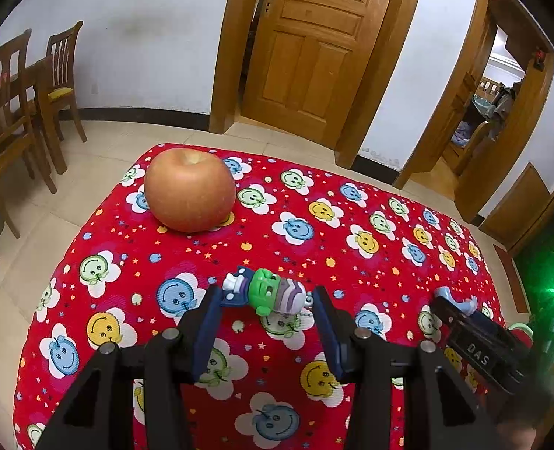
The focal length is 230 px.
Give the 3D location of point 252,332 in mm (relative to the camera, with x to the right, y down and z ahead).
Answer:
(-16, 71, 136)

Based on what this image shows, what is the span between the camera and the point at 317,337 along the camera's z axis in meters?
0.143

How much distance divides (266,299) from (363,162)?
1479 mm

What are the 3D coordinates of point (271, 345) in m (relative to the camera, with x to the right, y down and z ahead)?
(-0.003, 0.078, 0.133)

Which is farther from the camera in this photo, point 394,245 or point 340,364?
point 394,245

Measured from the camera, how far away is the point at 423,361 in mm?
53

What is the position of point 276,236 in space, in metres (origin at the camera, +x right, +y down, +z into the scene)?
(0.000, 0.010, 0.196)

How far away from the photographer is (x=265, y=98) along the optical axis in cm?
148.0

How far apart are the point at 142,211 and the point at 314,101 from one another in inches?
59.66

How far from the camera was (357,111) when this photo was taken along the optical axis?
1.218 metres

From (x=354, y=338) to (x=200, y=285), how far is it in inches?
4.48

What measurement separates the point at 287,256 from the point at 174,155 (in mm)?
120

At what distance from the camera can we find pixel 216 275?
15.8cm

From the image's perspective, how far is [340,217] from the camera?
23.3 cm

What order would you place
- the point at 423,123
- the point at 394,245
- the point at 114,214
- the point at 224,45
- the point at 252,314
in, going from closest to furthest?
the point at 252,314
the point at 114,214
the point at 394,245
the point at 224,45
the point at 423,123

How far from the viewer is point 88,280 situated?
12.2 cm

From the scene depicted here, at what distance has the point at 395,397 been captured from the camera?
116 mm

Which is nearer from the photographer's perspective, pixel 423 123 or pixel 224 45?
pixel 224 45

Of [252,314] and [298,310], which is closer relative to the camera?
[298,310]

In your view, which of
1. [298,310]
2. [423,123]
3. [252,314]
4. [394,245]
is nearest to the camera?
[298,310]

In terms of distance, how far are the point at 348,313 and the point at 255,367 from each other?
7.4cm

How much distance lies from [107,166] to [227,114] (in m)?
0.843

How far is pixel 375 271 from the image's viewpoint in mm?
195
